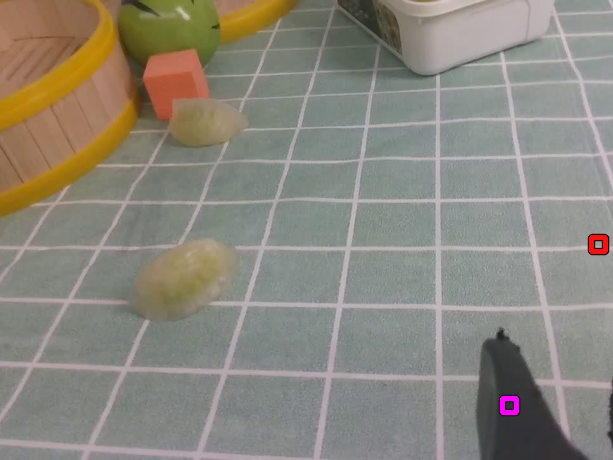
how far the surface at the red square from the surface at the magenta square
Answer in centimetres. 23.4
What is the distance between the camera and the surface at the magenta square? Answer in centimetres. 8.7
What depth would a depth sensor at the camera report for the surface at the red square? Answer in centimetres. 28.9
